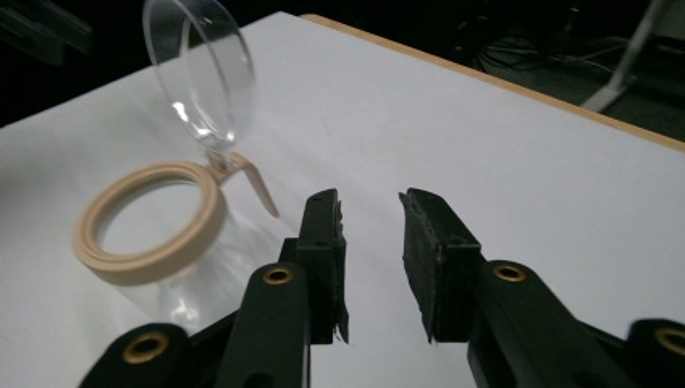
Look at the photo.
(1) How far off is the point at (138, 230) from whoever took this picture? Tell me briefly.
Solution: Close to 0.305 m.
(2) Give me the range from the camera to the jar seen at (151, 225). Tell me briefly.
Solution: It's roughly 0.308 m from the lens.
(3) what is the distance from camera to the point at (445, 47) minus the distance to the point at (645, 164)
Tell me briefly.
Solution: Roughly 1.052 m farther from the camera.
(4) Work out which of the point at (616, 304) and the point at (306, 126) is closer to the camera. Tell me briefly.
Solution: The point at (616, 304) is nearer.
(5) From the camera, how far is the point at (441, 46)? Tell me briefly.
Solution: 1.362 m.
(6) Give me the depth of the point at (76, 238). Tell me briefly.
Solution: The depth is 0.182 m.
